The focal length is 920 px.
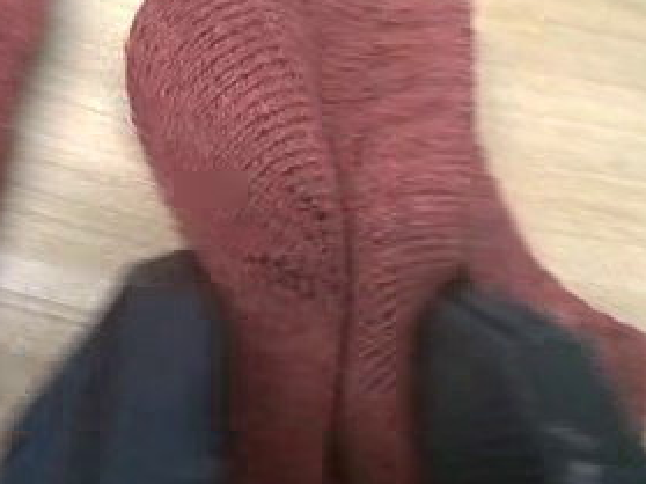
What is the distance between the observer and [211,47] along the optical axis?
0.094m

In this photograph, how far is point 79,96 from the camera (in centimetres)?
11.3

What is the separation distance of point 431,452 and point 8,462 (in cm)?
3.9

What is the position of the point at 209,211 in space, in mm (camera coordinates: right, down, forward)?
(-12, -3, 93)

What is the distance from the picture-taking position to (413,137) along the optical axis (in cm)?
10.1

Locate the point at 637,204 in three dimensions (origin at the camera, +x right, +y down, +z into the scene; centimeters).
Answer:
(4.5, -0.5, 13.7)

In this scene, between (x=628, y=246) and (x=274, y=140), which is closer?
(x=274, y=140)

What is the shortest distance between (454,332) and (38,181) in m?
0.054

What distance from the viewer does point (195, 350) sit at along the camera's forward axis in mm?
73

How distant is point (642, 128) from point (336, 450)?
0.252 feet

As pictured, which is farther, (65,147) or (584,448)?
(65,147)

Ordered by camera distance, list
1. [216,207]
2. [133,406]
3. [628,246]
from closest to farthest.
[133,406]
[216,207]
[628,246]

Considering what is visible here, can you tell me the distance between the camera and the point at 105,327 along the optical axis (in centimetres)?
7.3

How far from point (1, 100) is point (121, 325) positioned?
3.5 centimetres

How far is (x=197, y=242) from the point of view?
9.3 centimetres

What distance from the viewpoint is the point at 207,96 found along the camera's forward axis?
94mm

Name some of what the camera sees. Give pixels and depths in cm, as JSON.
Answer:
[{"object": "rust-red sock", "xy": [304, 130], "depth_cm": 9.4}]

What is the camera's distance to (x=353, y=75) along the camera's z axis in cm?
10.4
